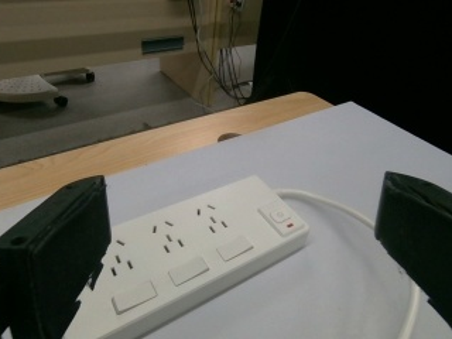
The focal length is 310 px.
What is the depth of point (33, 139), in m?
1.422
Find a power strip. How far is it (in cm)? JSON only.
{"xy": [192, 247], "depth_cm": 25.4}
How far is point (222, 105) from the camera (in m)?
1.763
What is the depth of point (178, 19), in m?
1.374
